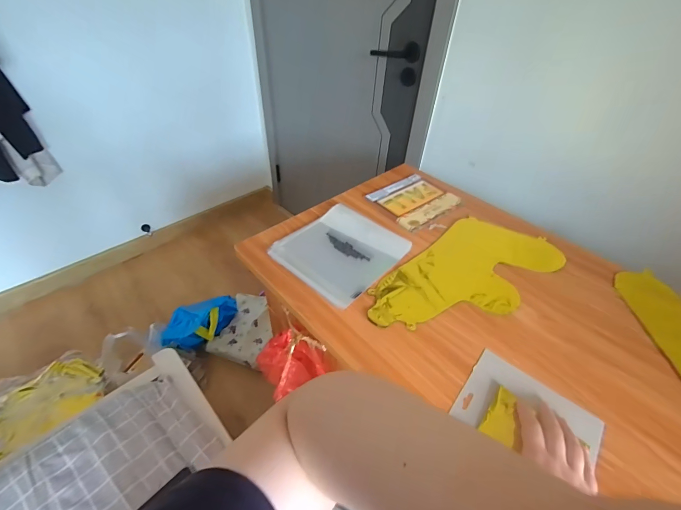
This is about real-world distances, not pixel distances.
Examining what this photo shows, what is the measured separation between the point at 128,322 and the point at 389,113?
1.453 m

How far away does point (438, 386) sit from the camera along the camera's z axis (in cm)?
45.3

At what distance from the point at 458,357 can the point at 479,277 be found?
0.621 ft

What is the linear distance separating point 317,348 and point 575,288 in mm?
512

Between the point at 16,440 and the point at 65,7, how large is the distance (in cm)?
147.2

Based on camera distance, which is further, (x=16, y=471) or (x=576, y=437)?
(x=16, y=471)

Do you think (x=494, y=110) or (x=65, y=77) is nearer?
(x=494, y=110)

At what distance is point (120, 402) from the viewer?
0.741 m

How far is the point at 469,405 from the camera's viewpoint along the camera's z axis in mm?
434

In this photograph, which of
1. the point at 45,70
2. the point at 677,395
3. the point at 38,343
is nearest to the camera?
the point at 677,395

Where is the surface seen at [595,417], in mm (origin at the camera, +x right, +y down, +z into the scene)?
(339, 217, 421)

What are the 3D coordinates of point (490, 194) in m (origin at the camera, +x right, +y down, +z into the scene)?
(0.513, -0.207, 1.081)

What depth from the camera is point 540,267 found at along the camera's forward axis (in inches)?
24.71

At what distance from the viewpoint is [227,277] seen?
1.586m

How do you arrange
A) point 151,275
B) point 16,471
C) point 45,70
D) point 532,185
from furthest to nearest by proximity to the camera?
1. point 151,275
2. point 45,70
3. point 532,185
4. point 16,471

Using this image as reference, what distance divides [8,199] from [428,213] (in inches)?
59.13

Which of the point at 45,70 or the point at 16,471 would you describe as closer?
the point at 16,471

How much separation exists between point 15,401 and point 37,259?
2.145 feet

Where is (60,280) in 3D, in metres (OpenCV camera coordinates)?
(-1.327, 0.120, 1.497)

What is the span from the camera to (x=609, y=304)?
570 millimetres

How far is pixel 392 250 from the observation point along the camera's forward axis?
2.074 ft

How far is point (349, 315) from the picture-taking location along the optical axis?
1.726 ft

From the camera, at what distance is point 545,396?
0.441 meters
